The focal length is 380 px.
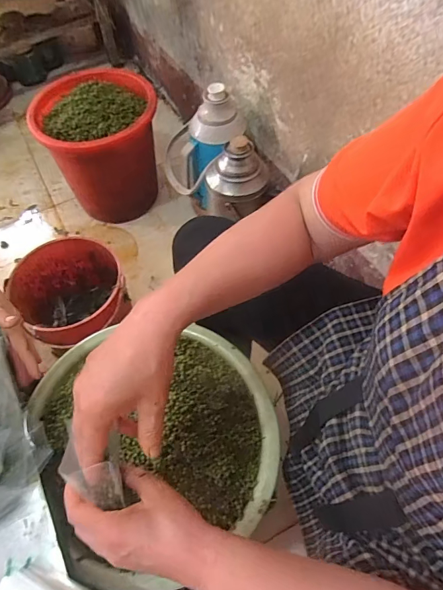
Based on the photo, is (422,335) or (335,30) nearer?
(422,335)

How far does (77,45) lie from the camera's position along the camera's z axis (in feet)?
5.956

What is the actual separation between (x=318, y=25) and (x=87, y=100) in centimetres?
62.8

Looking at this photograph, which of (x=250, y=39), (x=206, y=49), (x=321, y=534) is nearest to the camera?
(x=321, y=534)

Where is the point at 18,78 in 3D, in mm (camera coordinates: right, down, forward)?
(-1097, -1125, 2021)

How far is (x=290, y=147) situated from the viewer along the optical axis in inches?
40.37

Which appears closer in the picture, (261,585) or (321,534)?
(261,585)

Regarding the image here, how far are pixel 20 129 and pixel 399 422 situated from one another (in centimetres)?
182.9

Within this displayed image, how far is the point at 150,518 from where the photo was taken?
30.5 cm

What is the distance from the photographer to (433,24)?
0.596m

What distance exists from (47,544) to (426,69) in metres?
0.828

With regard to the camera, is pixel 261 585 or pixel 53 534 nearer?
pixel 261 585

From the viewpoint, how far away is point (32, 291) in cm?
92.2

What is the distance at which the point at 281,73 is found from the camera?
3.085ft

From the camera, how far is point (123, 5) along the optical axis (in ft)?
5.644

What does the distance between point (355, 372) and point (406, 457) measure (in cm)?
17.1

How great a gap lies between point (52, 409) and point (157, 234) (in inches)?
32.04

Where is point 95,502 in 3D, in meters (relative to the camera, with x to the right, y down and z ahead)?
(-0.115, 0.189, 0.315)

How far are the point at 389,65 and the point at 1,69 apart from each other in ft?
6.832

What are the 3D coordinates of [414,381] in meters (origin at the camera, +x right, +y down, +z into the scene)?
(0.137, 0.066, 0.281)

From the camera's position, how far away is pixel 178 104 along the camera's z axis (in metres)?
1.638

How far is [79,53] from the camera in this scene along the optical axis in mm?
1875

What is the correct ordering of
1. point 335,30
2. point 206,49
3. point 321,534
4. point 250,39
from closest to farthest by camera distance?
1. point 321,534
2. point 335,30
3. point 250,39
4. point 206,49
